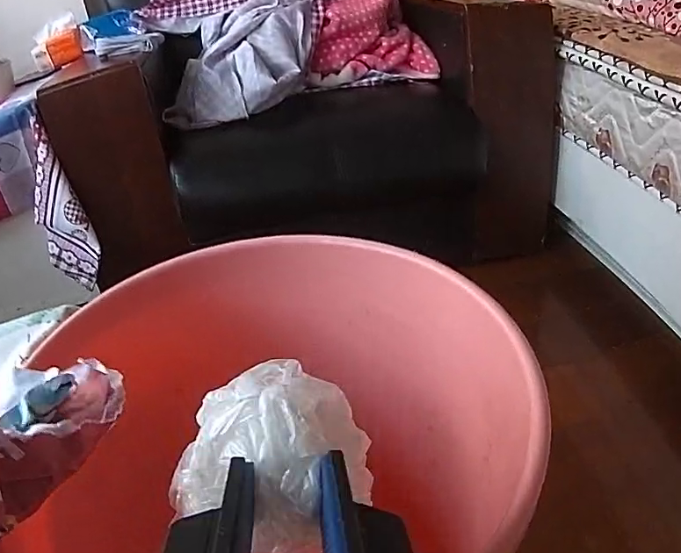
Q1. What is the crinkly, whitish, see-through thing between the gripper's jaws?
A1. A plastic bag

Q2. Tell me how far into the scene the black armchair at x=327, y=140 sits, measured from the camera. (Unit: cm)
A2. 91.2 cm

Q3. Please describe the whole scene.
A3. A gripper holds a crumpled clear bag over a large pink tub in a room with a dark wooden floor. Behind it is a dark armchair with fabric piled on its seat, and a bed-like piece of furniture with patterned covers stands to the right.

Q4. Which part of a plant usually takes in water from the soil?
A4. The roots

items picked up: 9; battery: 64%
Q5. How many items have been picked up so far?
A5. 9 items

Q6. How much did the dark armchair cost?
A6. Can't tell from the photo.

